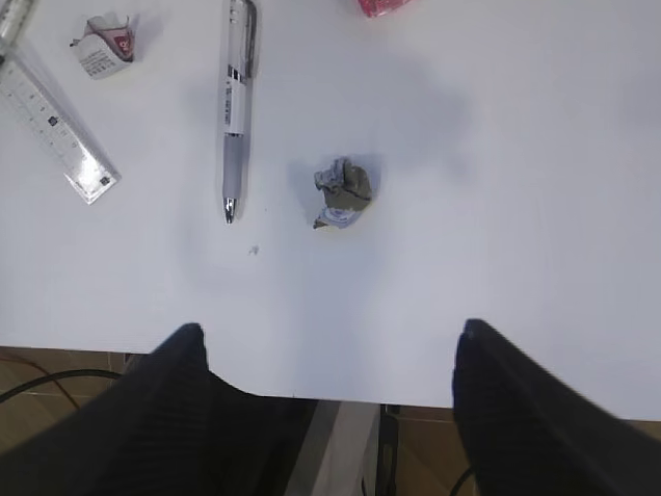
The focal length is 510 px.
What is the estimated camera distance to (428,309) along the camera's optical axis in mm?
319

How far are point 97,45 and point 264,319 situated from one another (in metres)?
0.195

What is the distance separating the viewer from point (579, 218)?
0.296 meters

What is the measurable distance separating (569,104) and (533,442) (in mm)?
257

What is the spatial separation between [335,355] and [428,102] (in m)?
0.168

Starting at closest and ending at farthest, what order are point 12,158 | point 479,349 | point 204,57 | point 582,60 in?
1. point 479,349
2. point 582,60
3. point 204,57
4. point 12,158

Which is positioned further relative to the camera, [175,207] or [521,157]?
[175,207]

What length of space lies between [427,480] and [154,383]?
43.70 inches

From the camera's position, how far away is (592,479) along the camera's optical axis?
0.063 meters

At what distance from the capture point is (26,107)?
13.19 inches

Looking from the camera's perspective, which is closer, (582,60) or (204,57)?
(582,60)

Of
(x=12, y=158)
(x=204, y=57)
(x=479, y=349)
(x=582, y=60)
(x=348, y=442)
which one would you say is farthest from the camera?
(x=348, y=442)

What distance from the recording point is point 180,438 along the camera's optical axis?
10.2cm

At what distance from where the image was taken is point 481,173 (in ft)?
0.987

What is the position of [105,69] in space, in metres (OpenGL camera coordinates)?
(-0.140, 0.112, -0.317)

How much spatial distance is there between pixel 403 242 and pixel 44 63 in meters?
0.261

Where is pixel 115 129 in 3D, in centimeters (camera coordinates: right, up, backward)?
(-14.0, 7.7, -33.2)

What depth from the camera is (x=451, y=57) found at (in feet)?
0.964

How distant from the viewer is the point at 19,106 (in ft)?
1.103

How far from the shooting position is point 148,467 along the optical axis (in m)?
0.086

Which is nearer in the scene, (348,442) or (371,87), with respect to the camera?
(371,87)

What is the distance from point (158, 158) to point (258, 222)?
0.077 metres

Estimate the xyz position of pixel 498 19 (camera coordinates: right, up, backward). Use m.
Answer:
(0.095, 0.130, -0.287)
